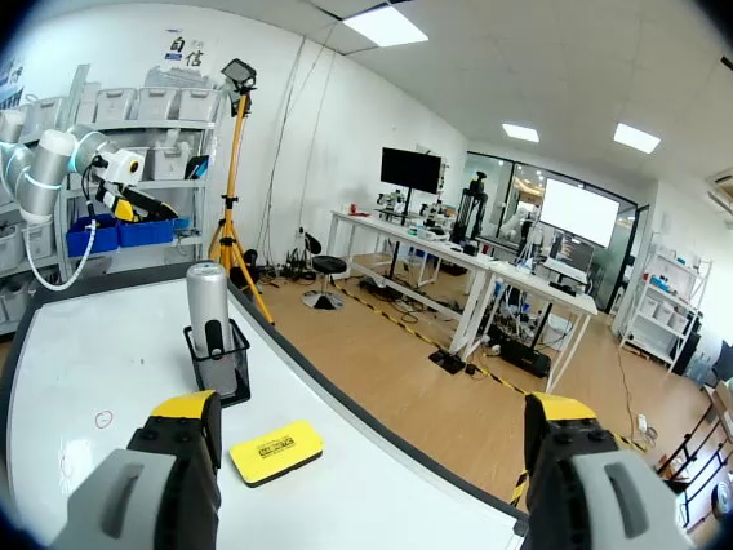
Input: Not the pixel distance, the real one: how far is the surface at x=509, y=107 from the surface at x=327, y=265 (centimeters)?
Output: 329.1 cm
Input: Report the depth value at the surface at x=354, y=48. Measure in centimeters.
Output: 225.7 cm
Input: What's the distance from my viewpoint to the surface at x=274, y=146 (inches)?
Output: 93.2 in
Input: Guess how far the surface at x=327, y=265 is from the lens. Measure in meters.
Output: 2.136 m
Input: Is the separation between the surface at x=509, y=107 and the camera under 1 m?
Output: no
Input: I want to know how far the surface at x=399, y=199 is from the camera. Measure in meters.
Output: 3.138 m
